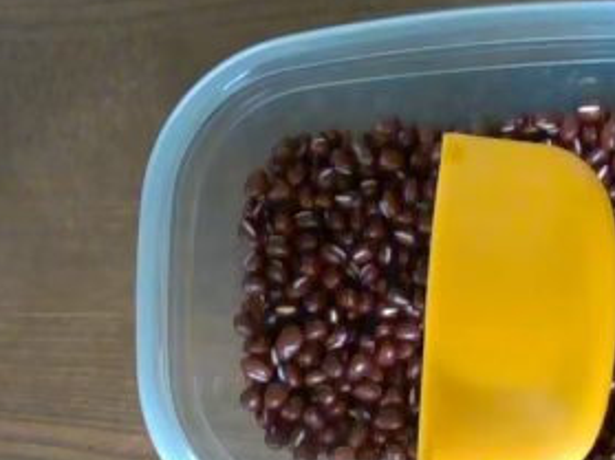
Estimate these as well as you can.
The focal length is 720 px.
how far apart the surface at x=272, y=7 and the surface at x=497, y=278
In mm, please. 182
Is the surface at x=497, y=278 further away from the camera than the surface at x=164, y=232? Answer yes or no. No.
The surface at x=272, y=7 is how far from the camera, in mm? 259
